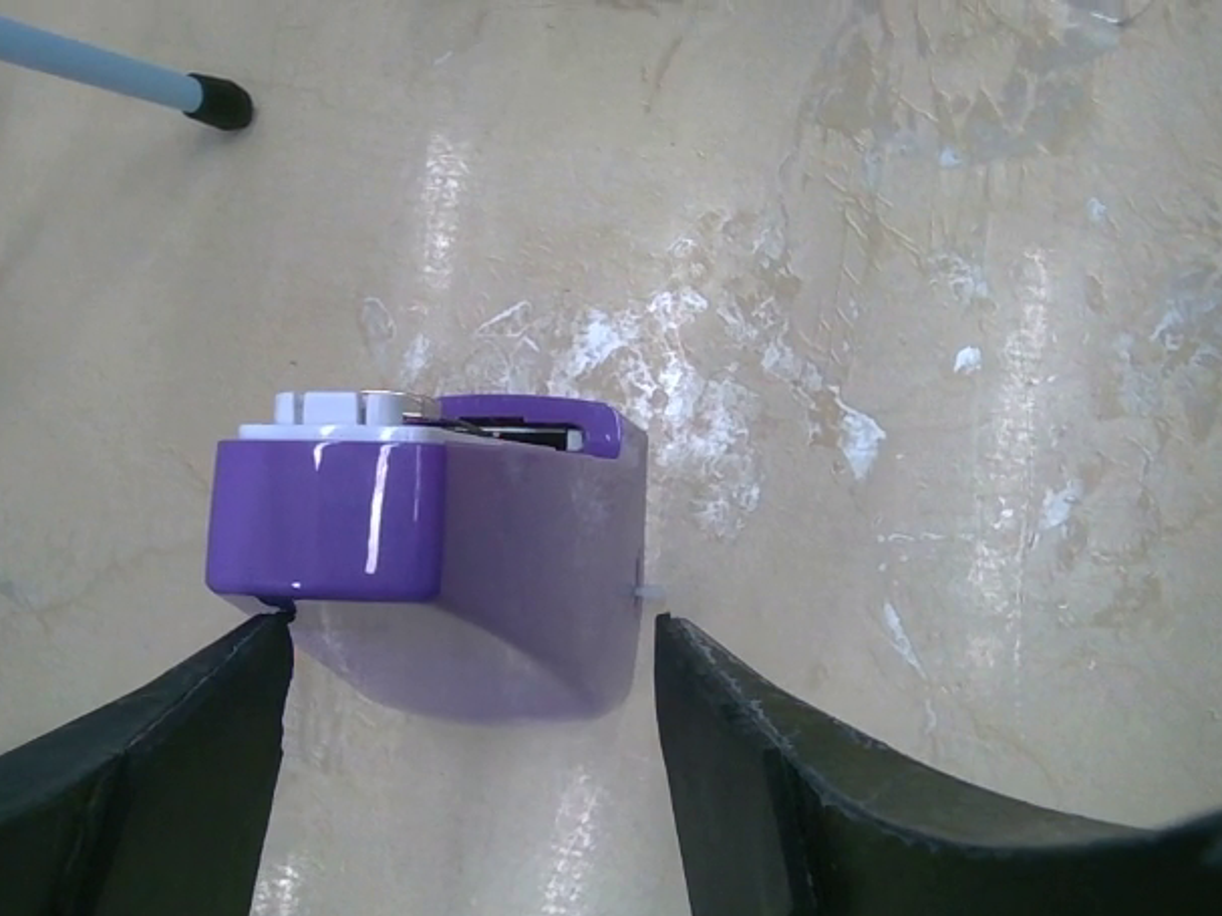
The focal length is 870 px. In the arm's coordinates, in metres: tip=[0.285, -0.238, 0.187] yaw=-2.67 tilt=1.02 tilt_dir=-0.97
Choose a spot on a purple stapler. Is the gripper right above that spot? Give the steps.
Purple stapler: pixel (429, 522)
Going straight down, the gripper lands at: (470, 632)
Offset right in the picture ≈ -0.002 m
Offset up in the picture ≈ 0.017 m
Picture right, in the arm's axes = (cos(yaw), sin(yaw)) = (cos(-2.67), sin(-2.67)) = (-0.891, -0.454)
Picture up, in the arm's axes = (-sin(yaw), cos(yaw)) = (0.454, -0.891)
Move = offset right × picture right + offset up × picture up = -0.002 × (-0.891, -0.454) + 0.017 × (0.454, -0.891) = (0.010, -0.014) m
Goal = tip + move = (0.285, -0.238) + (0.010, -0.014) = (0.295, -0.252) m
Distance to move = √(0.010² + (-0.014)²) = 0.017 m
Lined up (within 0.02 m)? 0.017 < 0.02, so yes
